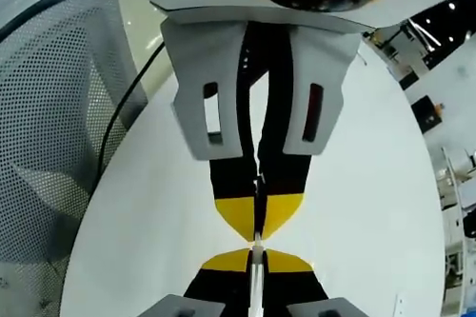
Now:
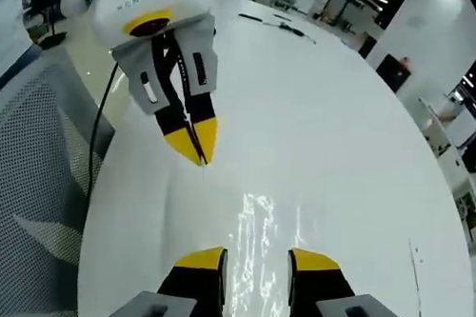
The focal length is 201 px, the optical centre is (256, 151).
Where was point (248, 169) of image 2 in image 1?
hidden
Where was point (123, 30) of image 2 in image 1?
moved
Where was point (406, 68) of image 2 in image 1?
[439, 115]
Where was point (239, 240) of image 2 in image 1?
hidden
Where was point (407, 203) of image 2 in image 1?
[407, 253]
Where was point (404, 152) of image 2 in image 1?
[417, 201]
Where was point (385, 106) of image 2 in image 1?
[412, 148]
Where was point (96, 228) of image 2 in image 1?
[103, 209]
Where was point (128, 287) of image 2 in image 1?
[125, 280]
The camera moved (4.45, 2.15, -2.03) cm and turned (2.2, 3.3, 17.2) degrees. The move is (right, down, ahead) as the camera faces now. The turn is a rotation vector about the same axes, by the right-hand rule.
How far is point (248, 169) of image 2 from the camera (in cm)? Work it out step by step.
Match in image 1: hidden, so can't triangulate
Depth by eye ≈ 29.8 cm
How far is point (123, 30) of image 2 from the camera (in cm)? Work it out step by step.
Match in image 1: it moved, so can't triangulate
Depth by eye ≈ 7.6 cm
